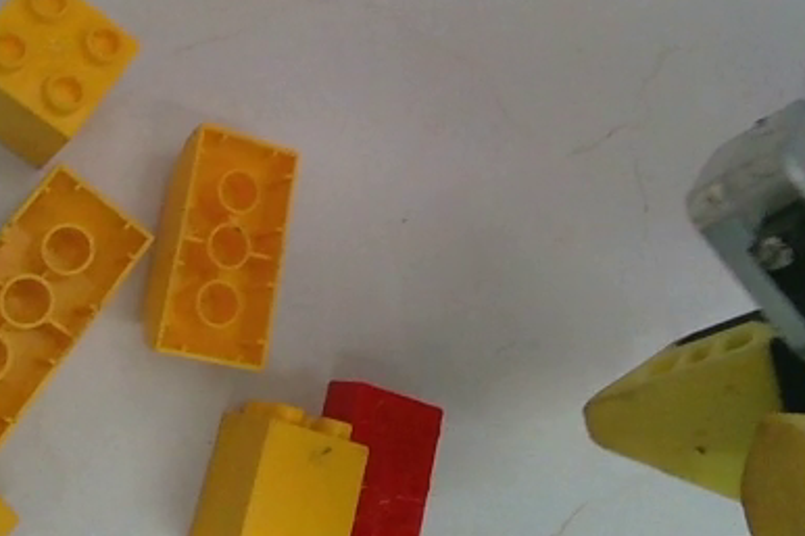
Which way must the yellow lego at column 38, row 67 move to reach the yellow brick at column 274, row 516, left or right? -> Right.
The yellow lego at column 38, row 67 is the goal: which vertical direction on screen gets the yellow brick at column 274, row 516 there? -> Up.
